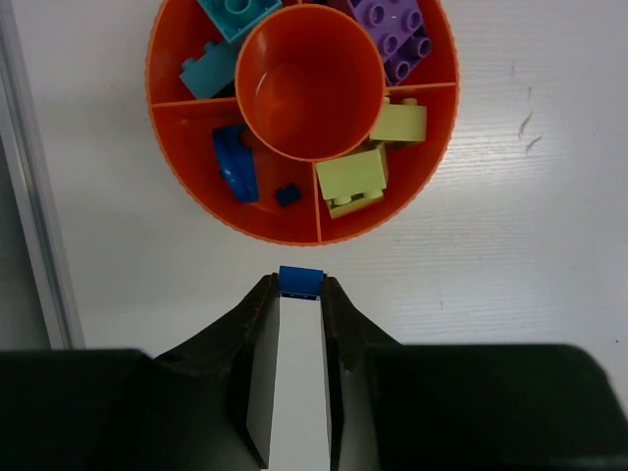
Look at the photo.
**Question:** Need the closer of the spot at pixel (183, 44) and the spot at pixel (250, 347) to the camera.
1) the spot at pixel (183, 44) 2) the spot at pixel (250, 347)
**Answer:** 2

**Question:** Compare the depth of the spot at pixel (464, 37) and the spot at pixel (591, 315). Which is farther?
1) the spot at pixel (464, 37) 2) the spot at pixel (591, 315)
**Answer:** 2

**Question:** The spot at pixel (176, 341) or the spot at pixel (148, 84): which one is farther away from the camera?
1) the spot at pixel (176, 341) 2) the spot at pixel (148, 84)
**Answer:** 1

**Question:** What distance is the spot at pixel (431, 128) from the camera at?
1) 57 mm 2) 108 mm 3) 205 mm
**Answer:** 3

